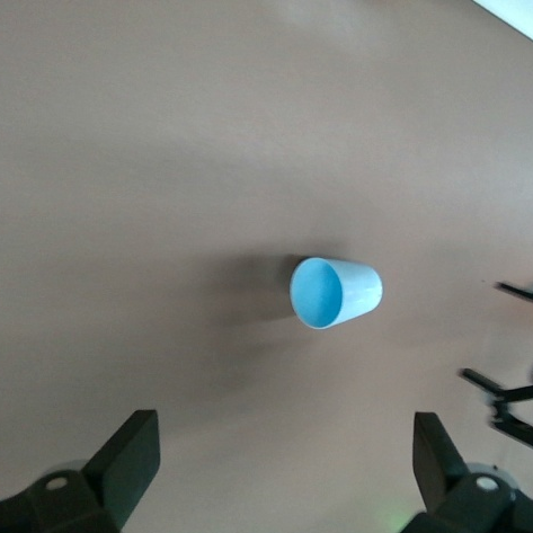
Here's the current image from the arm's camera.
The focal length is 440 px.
**What would it take, sideways and vertically, for the arm to point at the cup at (x=334, y=292)?**
1.2 inches to the right, 0.9 inches up

**Quick check: fingertips to the cup at (x=334, y=292), along the approach axis, how far?**
10.6 inches

